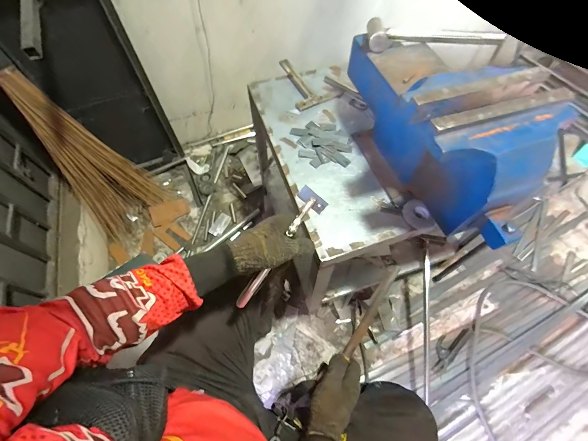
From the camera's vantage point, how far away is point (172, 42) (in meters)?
1.025

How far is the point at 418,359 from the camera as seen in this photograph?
935 mm

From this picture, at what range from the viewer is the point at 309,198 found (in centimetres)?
45.0

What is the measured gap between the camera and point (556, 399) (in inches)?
34.32

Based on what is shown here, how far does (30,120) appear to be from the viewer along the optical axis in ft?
2.824

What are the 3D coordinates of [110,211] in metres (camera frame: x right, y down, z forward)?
(-0.715, -0.035, 1.113)

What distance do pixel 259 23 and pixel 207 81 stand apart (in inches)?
12.12

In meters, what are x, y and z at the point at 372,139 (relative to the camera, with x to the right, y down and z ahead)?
(0.203, -0.210, 0.725)

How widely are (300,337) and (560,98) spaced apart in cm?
90.4

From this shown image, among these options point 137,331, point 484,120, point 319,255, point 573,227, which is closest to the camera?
point 137,331

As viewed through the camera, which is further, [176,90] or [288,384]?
[176,90]

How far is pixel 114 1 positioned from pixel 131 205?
67.9 cm

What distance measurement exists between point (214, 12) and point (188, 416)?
118.1cm

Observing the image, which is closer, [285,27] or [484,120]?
[484,120]

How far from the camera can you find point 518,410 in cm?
84.9

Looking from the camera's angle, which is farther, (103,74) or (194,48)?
(194,48)

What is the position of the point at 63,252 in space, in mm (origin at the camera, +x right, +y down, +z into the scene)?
(-743, 103, 923)

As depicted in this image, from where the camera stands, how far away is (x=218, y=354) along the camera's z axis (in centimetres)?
48.8

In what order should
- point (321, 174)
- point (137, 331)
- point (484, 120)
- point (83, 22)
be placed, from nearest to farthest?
1. point (137, 331)
2. point (484, 120)
3. point (321, 174)
4. point (83, 22)

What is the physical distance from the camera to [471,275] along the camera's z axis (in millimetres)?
1095

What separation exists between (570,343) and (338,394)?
1.026 metres

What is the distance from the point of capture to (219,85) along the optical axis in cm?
123.1

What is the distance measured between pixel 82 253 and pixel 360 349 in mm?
1001
